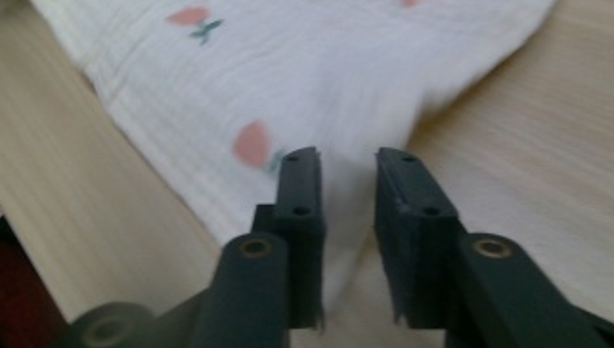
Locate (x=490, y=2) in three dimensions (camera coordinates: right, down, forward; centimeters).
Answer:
(6.9, -6.5, 15.3)

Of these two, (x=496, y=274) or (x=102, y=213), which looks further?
(x=102, y=213)

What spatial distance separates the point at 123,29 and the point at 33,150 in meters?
0.071

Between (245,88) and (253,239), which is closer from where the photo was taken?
(253,239)

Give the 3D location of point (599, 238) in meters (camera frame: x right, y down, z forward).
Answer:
(0.079, 0.017, 0.112)

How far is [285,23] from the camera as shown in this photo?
0.167 meters

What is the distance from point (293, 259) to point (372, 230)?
4.3 centimetres

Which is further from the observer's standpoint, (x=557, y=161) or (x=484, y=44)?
(x=484, y=44)

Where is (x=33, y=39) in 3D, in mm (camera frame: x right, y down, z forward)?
(-161, -79, 241)

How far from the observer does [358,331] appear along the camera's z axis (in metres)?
0.120

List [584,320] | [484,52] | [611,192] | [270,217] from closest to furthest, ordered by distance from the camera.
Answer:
[584,320] < [270,217] < [611,192] < [484,52]

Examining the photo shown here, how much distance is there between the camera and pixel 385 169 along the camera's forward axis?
90mm

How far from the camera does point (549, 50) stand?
0.139 m

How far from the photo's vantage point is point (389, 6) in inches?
6.25

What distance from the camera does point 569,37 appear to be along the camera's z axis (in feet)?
0.457

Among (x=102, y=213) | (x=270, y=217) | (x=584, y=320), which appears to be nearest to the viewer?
(x=584, y=320)

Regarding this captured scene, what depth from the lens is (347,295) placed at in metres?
0.124

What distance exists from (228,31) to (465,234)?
0.443ft

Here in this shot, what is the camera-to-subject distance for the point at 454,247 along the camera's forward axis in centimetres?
7.1

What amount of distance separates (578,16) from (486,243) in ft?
0.390

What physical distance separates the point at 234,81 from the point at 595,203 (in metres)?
0.123

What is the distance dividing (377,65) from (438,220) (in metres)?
0.079

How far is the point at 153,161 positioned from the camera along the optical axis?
0.553 feet
